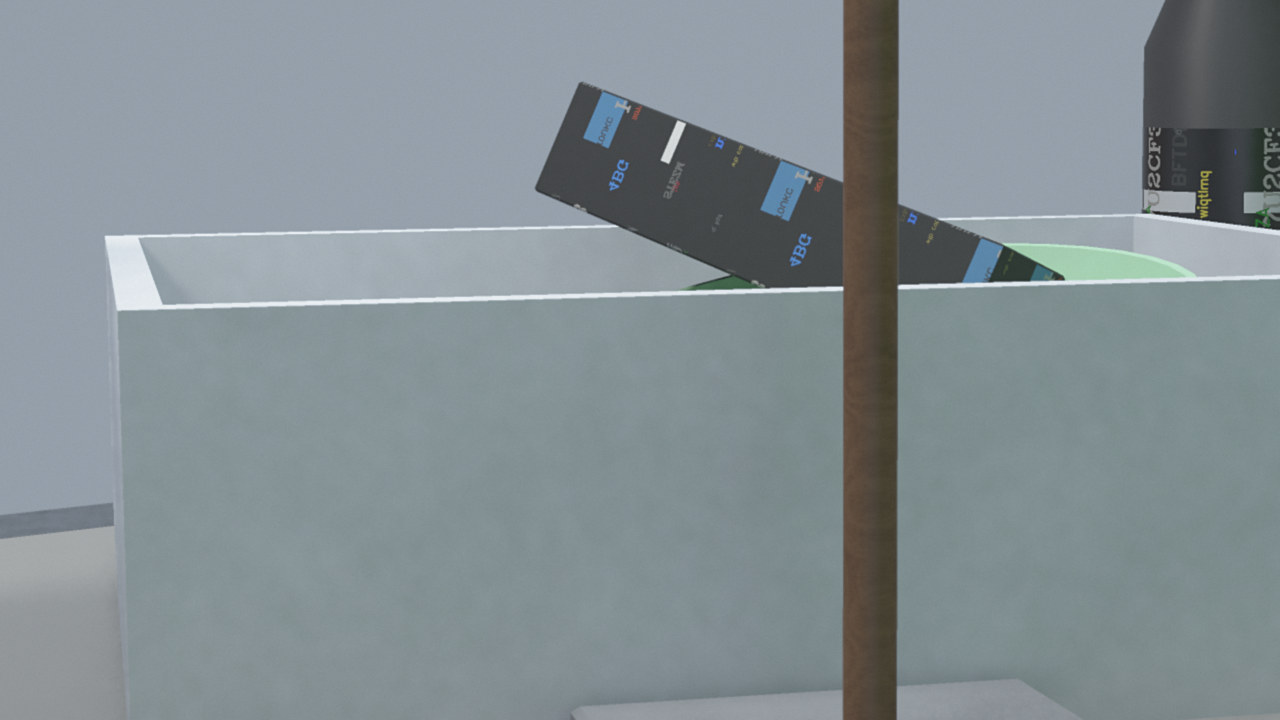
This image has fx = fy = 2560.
[INFO] the surface at <577, 205> depth estimate (inches): 35
[INFO] the surface at <273, 378> ↔ the box at <741, 203> distance (inches): 10
[INFO] more distant of the box at <741, 203> / the surface at <708, 531>: box at <741, 203>
[INFO] the surface at <273, 378> camera depth (inches): 25
[INFO] the surface at <952, 301> camera depth (inches): 26
